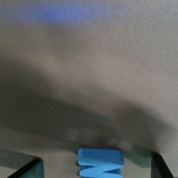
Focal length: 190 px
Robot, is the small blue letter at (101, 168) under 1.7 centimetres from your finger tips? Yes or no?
No

